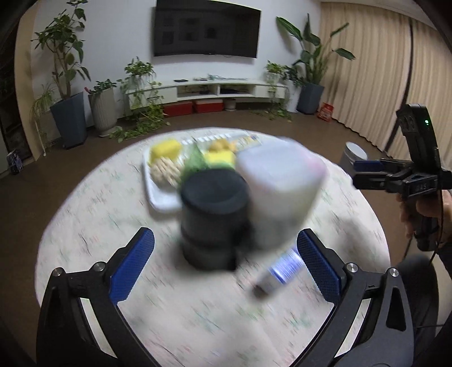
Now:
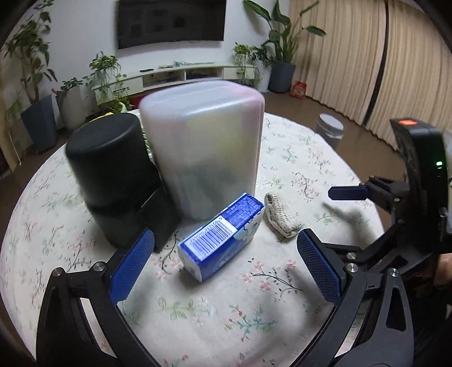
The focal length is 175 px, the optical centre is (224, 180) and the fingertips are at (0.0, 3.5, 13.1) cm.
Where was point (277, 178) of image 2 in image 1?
[318, 217]
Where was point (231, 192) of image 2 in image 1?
[292, 231]
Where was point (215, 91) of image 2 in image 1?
[293, 159]
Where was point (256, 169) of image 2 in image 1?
[308, 213]
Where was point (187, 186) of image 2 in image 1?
[267, 228]
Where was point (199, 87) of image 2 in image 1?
[277, 149]
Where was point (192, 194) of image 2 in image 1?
[268, 234]
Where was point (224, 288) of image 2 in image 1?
[283, 298]
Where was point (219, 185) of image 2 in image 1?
[288, 227]
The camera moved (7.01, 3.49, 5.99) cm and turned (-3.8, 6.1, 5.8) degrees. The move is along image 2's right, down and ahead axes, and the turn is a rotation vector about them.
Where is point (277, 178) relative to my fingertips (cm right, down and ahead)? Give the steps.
Match in image 1: (318, 217)
Lens distortion: too large to triangulate
Depth by eye ≈ 25.2 cm
Right of the camera ≈ 7.9 cm
Down from the camera ≈ -0.3 cm
From the fingertips = (right, down, depth) - fingertips = (7.9, -0.3, 25.2) - (0.0, 3.5, 13.1) = (7.9, -3.8, 12.1) cm
Between the fingers? no
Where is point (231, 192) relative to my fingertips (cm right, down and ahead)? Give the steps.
Match in image 1: (292, 231)
Lens distortion: too large to triangulate
Depth by eye ≈ 17.1 cm
Right of the camera = (x - centre x) * depth / focal length = (231 - 224) * 17.1 / 175 = 0.7 cm
Down from the camera = (y - centre y) * depth / focal length = (192 - 180) * 17.1 / 175 = 1.2 cm
From the fingertips = (right, down, depth) - fingertips = (0.7, 1.2, 17.1) - (0.0, 3.5, 13.1) = (0.7, -2.3, 4.0) cm
Between the fingers? no
